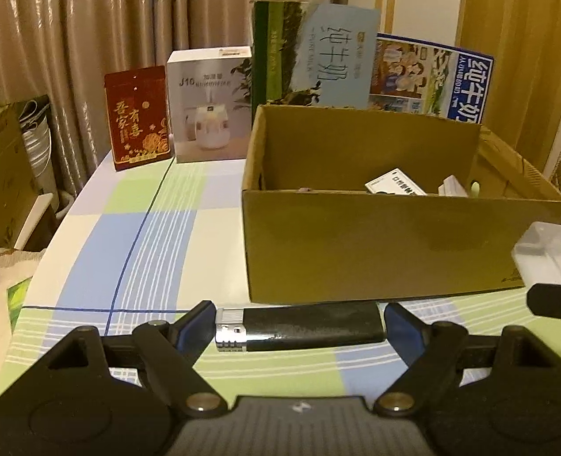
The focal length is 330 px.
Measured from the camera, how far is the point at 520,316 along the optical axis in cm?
28.4

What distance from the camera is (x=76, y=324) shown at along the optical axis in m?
0.28

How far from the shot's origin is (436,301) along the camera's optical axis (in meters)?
0.31

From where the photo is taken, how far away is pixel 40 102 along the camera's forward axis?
1.01 metres

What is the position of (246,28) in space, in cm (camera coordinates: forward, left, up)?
(116.1, 15.3, 80.9)

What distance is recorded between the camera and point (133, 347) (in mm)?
87

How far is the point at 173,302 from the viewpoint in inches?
12.19

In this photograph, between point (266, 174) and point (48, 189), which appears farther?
point (48, 189)

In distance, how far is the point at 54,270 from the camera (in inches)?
12.97

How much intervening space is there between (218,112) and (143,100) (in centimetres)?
12.5

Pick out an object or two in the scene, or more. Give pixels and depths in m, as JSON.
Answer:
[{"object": "checked tablecloth", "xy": [155, 230], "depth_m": 0.395}, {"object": "black lighter", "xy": [305, 328], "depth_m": 0.138}]

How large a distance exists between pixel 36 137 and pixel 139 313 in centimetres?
117.9

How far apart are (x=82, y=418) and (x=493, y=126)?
926 mm

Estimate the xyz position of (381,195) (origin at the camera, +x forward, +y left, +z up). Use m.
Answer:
(0.232, -0.074, 0.024)

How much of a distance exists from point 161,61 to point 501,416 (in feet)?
4.65

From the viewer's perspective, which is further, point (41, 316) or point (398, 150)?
point (398, 150)

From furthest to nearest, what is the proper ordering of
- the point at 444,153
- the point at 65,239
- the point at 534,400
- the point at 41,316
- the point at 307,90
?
the point at 307,90 → the point at 444,153 → the point at 65,239 → the point at 41,316 → the point at 534,400

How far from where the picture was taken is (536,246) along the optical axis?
153mm
